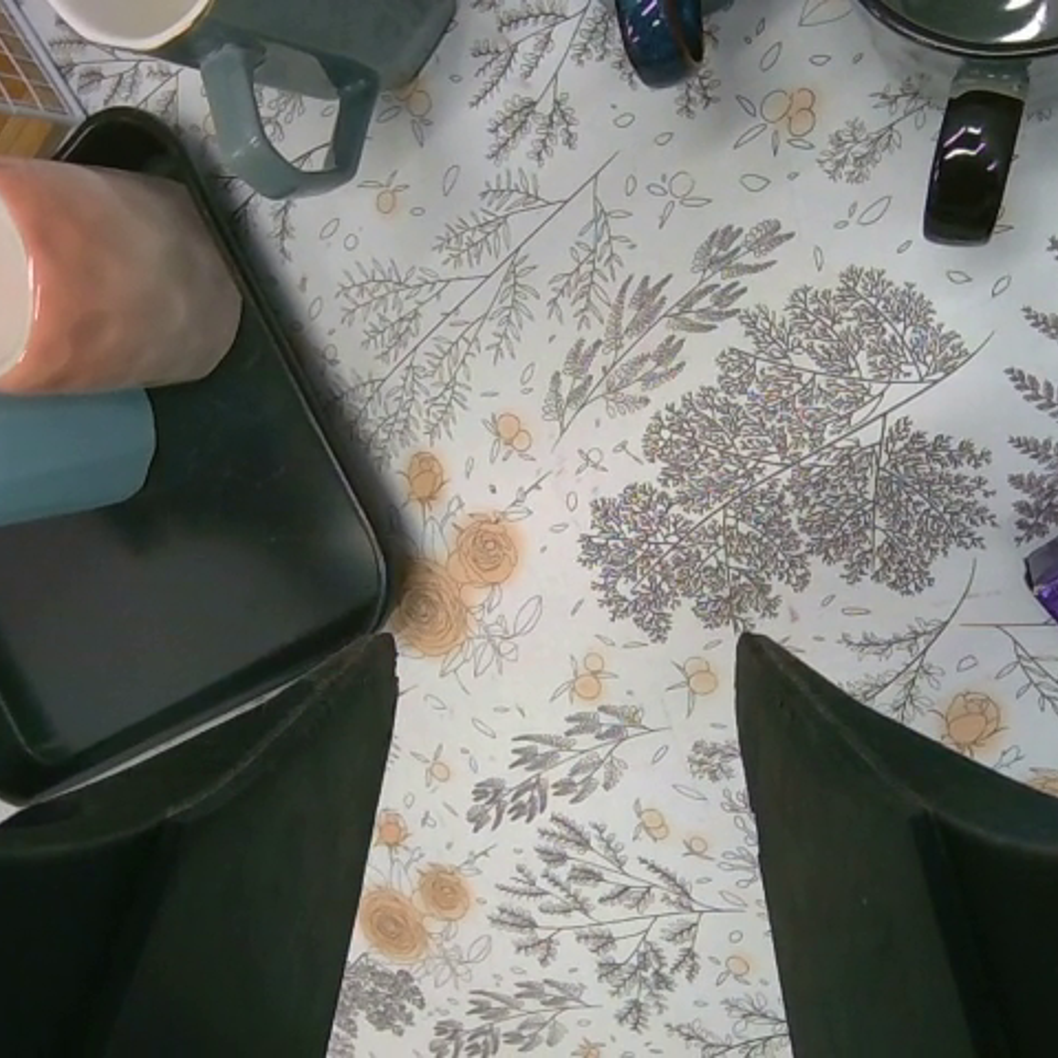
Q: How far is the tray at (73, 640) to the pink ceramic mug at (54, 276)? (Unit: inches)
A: 10
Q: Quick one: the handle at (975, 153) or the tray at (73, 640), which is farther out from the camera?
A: tray
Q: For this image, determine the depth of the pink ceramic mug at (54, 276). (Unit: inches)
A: 11
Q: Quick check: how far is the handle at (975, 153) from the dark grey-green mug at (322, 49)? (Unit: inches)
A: 7
